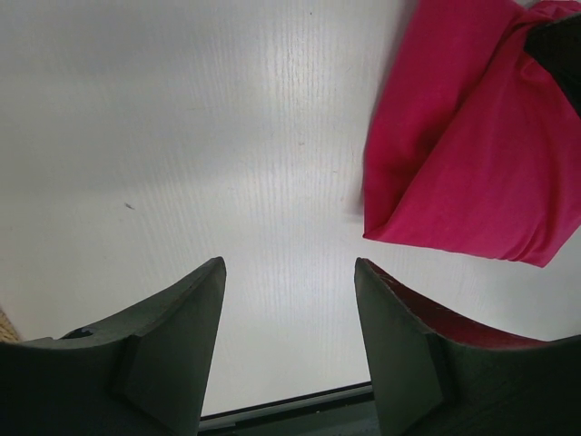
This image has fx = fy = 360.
### Can you tell if pixel (x=22, y=213) is closer to the camera than pixel (x=172, y=398)?
A: Yes
B: No
B

### How far off is pixel (x=283, y=216) from whoever took this picture?
A: 288 millimetres
B: 102 millimetres
C: 171 millimetres
A

### Work out whether pixel (x=463, y=79) or pixel (x=239, y=340) is the more distant one.
A: pixel (x=463, y=79)
B: pixel (x=239, y=340)
B

### From the camera, how far is pixel (x=290, y=102)?
A: 363 millimetres
B: 243 millimetres
C: 542 millimetres
D: 163 millimetres
B

